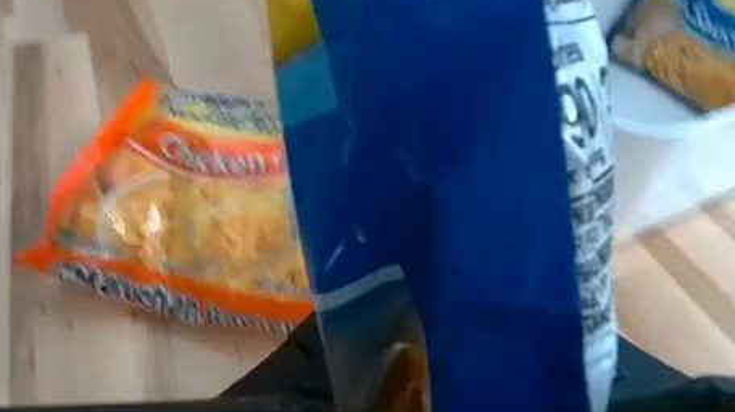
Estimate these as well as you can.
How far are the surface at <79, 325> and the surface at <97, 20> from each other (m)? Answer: 0.240 metres or so.
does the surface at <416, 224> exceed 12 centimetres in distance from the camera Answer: No.
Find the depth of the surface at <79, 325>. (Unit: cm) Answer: 21.1 centimetres.
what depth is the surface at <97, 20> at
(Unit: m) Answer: It's roughly 0.360 metres from the lens.
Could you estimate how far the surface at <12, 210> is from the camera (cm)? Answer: About 24.9 centimetres.
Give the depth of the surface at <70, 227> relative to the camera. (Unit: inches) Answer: Roughly 8.1 inches.
